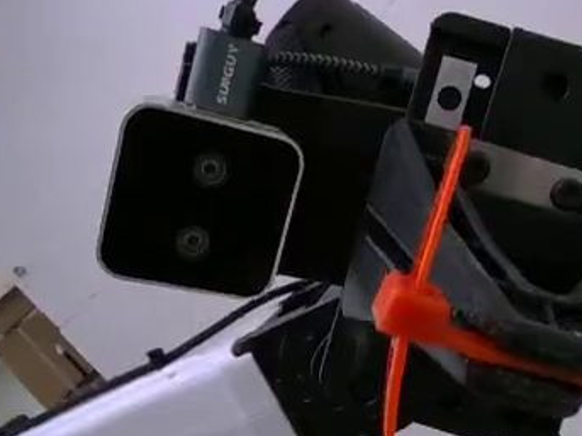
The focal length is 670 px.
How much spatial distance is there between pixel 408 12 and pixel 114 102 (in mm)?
371

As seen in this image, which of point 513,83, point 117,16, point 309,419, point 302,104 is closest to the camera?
point 513,83

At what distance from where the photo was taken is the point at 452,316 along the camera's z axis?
3.44 inches

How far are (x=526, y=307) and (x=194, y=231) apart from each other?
0.091 m

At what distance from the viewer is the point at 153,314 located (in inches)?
33.78

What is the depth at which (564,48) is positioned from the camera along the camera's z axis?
0.147 m

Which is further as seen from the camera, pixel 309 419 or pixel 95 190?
pixel 95 190

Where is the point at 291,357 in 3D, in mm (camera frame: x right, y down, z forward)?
(1, 53, 253)

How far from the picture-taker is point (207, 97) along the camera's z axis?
0.164 meters

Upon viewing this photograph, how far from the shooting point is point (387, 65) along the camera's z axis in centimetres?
22.1

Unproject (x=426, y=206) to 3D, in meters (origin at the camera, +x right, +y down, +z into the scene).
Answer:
(0.024, -0.002, 0.116)

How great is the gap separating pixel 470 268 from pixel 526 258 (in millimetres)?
47

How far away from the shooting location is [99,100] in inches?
33.69

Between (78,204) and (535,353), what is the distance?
0.840 metres

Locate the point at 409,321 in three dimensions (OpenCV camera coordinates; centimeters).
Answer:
(1.5, 1.3, 8.1)

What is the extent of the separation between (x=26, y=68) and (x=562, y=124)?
832mm

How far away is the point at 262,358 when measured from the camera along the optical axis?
0.257m

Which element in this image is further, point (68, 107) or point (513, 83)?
point (68, 107)

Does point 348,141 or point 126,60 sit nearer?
point 348,141

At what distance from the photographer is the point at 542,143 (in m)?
0.150

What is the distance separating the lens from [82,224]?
86.9 cm

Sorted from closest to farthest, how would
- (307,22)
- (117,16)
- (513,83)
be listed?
1. (513,83)
2. (307,22)
3. (117,16)

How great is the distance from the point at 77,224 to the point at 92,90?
165mm
